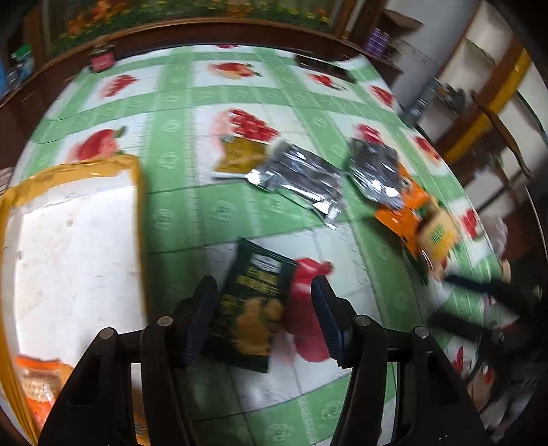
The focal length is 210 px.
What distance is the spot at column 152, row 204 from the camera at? 16.5 centimeters
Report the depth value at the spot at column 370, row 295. 16.8 centimeters
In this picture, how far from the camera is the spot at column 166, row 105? 22.7 centimeters
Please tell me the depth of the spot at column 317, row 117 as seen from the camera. 27.5 centimeters
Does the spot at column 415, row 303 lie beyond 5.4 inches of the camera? Yes
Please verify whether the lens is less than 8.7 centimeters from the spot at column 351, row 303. No
